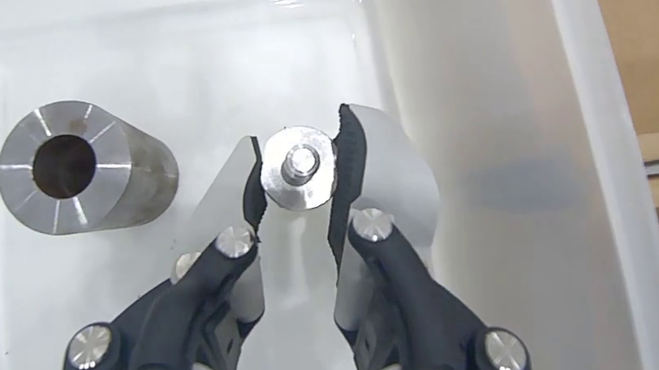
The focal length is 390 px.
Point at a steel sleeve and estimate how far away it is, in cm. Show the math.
Position in the image: (83, 176)
Edge pixels: (81, 102), (92, 231)
Apparent size = sqrt((92 - 81)^2 + (231 - 102)^2) = 129 px
Physical size: about 3.6 cm
Distance = focal length * physical size / apparent size = 390 * 3.6 / 129 = 10.9 cm
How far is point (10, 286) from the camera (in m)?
0.15
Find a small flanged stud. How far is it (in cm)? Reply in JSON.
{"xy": [299, 169], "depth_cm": 11.4}
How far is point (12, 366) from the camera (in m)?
0.14
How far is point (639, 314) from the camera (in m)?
0.06
